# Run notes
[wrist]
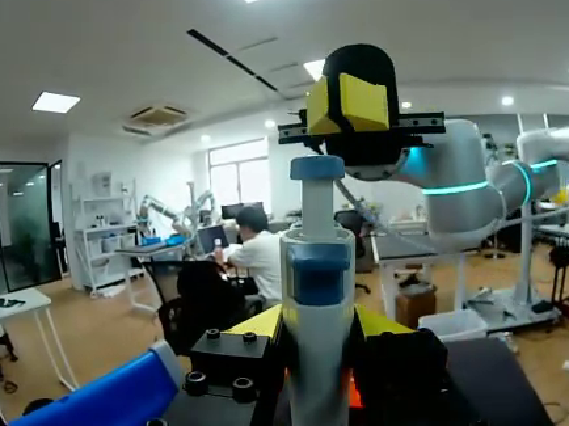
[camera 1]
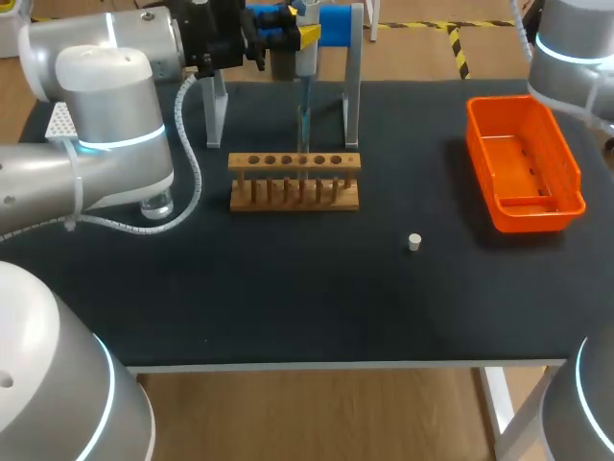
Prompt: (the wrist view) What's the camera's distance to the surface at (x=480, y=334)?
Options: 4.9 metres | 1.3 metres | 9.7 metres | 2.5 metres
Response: 1.3 metres

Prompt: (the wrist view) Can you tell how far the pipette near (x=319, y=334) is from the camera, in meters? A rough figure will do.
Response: 0.1 metres

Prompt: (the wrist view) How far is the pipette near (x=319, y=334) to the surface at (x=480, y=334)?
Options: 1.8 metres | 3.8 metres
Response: 1.8 metres

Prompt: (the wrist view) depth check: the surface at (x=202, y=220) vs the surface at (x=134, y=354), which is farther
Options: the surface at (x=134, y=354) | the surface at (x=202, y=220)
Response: the surface at (x=202, y=220)

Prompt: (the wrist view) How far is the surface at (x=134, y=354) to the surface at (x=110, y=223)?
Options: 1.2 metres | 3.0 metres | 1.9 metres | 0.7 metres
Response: 3.0 metres

